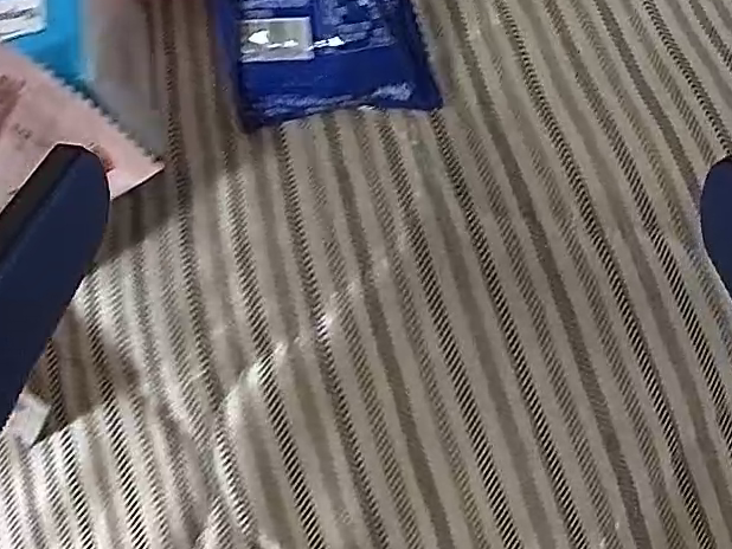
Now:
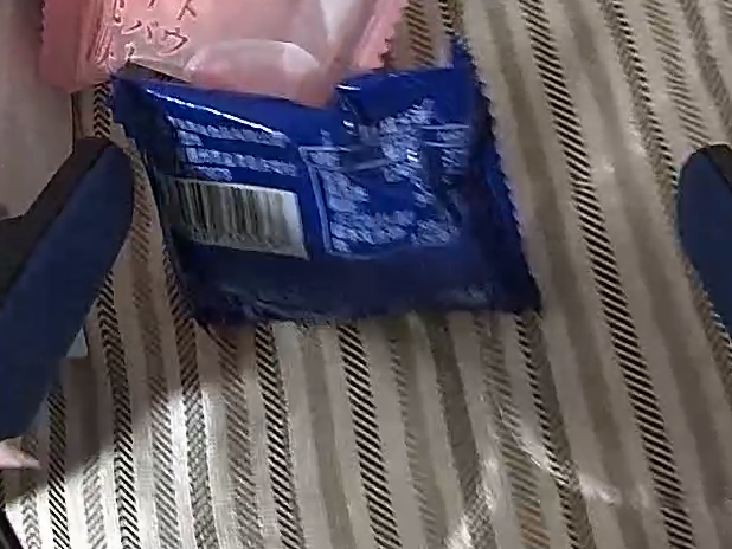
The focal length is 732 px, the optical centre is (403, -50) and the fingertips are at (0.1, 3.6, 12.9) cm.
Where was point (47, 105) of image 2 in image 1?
[139, 8]
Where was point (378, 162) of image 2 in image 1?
out of view
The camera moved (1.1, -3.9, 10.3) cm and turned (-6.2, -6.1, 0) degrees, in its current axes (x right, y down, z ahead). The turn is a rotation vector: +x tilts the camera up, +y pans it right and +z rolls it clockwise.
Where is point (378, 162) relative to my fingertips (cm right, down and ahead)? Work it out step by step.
Match in image 1: out of view, so can't triangulate
Depth by eye ~ 10.2 cm
Right of the camera = (x - centre x) * depth / focal length = (378 - 403) * 10.2 / 732 = -0.3 cm
Down from the camera = (y - centre y) * depth / focal length = (162 - (-50)) * 10.2 / 732 = 3.0 cm
From the fingertips = (right, down, depth) - fingertips = (-0.3, 3.0, 10.2) - (0.1, 3.6, 12.9) = (-0.4, -0.6, -2.7) cm
Between the fingers? maybe
